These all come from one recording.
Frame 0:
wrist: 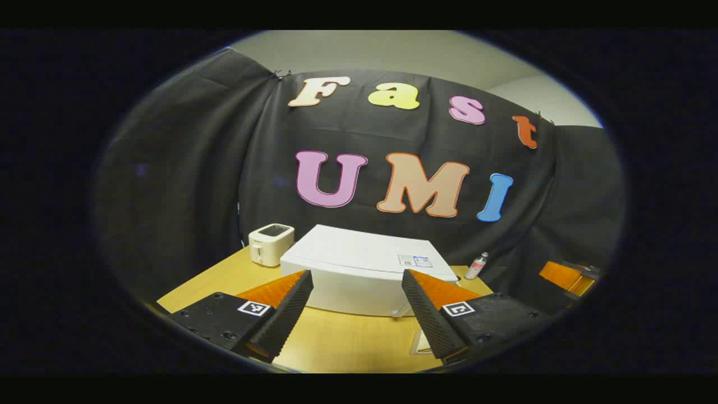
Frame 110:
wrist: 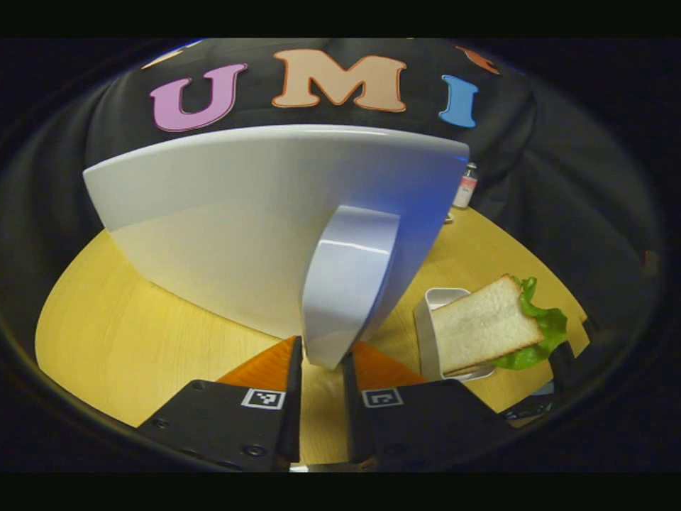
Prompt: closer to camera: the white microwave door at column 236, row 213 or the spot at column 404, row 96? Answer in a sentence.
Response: That's the white microwave door at column 236, row 213.

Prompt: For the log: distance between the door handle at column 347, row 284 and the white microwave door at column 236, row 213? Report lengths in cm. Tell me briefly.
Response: Looks like 7.2 cm.

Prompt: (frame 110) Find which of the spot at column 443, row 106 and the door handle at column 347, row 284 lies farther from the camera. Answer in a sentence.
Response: That's the spot at column 443, row 106.

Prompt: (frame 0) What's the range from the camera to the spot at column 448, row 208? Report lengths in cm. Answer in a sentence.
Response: It's roughly 67.2 cm from the lens.

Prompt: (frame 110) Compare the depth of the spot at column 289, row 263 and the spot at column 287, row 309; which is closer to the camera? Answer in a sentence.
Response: The spot at column 289, row 263 is closest.

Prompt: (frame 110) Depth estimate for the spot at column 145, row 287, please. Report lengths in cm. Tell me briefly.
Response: Somewhere near 26.1 cm.

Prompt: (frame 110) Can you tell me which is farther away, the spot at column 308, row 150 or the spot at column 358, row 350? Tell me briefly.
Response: The spot at column 358, row 350, by depth.

